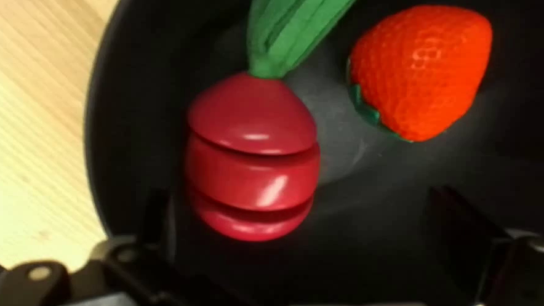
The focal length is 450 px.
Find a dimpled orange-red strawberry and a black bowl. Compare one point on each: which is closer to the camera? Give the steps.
Dimpled orange-red strawberry: pixel (419, 57), depth: about 14.5 cm
Black bowl: pixel (528, 154), depth: about 17.2 cm
Compare the depths: 14.5 < 17.2
Closer to the camera: dimpled orange-red strawberry
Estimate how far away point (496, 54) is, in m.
0.169
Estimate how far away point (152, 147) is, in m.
0.158
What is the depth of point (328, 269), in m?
0.204
